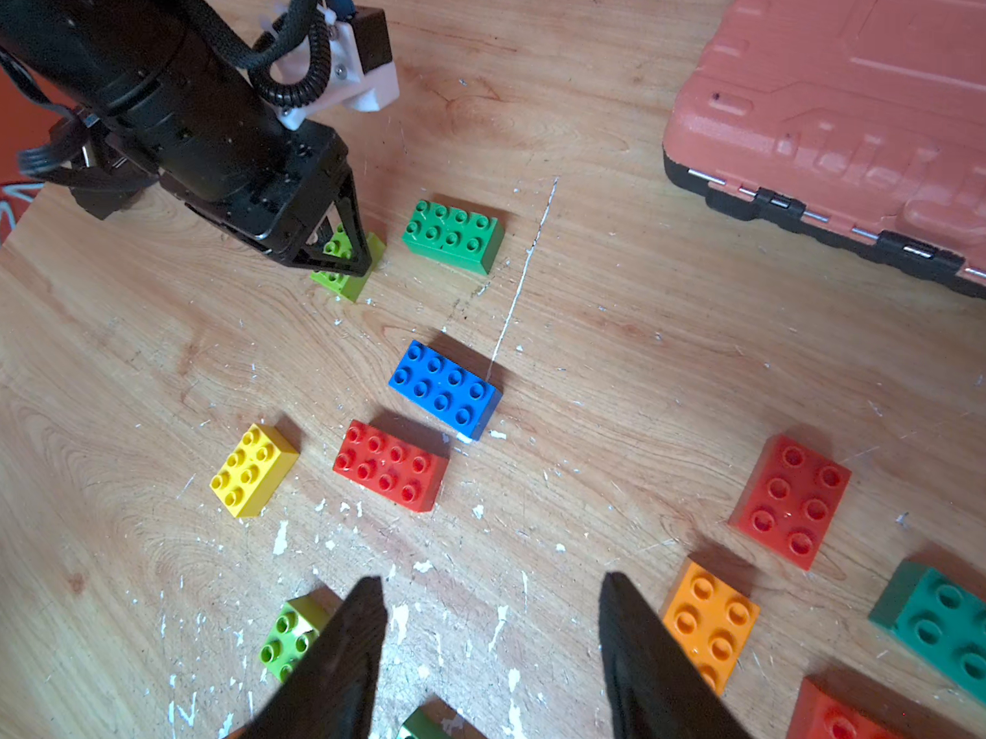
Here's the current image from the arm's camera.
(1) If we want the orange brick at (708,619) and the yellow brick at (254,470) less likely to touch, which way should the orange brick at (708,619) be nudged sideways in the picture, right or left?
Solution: Right.
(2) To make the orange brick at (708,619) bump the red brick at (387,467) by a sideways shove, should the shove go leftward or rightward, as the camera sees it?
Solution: Leftward.
